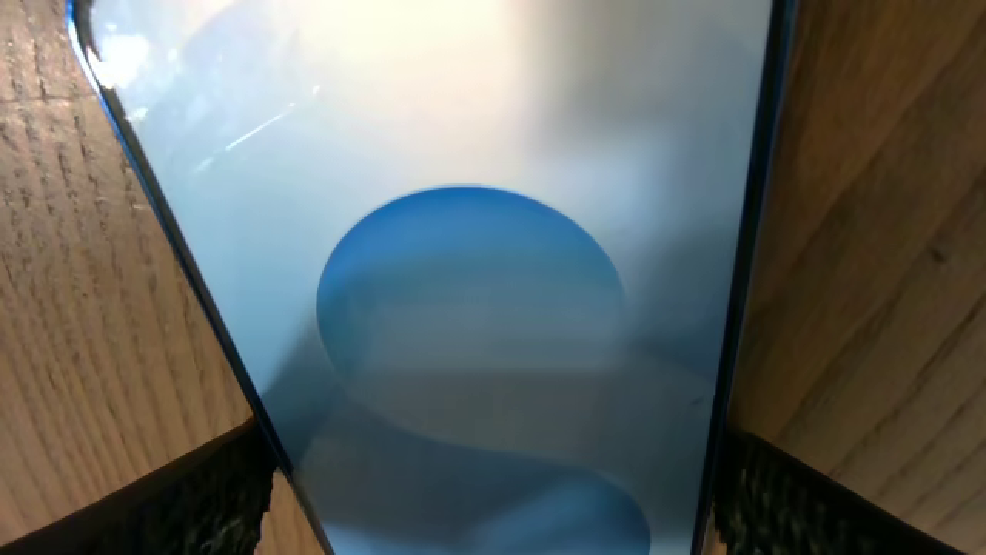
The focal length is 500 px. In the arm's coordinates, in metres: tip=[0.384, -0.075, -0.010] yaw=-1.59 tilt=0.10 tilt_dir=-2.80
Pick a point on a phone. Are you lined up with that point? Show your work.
Phone: at (453, 176)
Where the gripper would land: (491, 455)
Gap right in the picture ≈ -0.004 m
Gap up in the picture ≈ 0.057 m
Picture right, in the arm's axes = (cos(yaw), sin(yaw)) = (cos(-1.59), sin(-1.59)) = (-0.019, -1.000)
Picture up, in the arm's axes = (-sin(yaw), cos(yaw)) = (1.000, -0.019)
Move = gap right × picture right + gap up × picture up = -0.004 × (-0.019, -1.000) + 0.057 × (1.000, -0.019) = (0.057, 0.003) m
New position = tip + move = (0.384, -0.075) + (0.057, 0.003) = (0.441, -0.072) m
Distance to move = √(0.057² + 0.003²) = 0.057 m
Lined up (within 0.02 m)? 0.057 ≥ 0.02, so no
